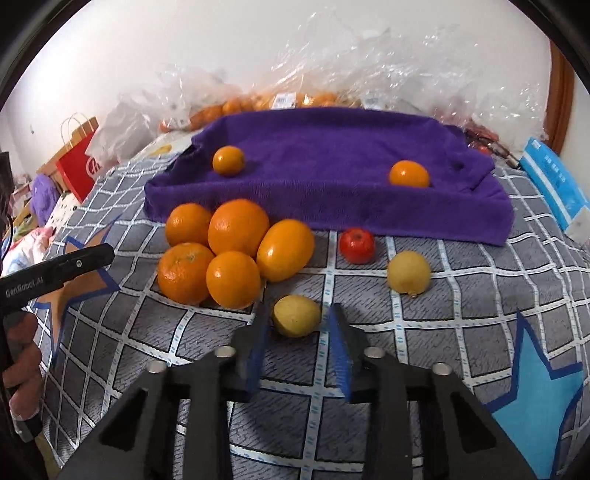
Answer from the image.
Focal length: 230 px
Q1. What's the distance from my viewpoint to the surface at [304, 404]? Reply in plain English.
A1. 90 millimetres or so.

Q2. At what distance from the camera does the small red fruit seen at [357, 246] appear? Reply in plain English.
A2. 139 millimetres, roughly.

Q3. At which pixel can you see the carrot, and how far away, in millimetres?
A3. I can't find the carrot in this picture.

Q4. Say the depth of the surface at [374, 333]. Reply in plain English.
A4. Maybe 113 millimetres.

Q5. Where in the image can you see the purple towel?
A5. [332, 140]

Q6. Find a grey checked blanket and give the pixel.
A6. [443, 314]

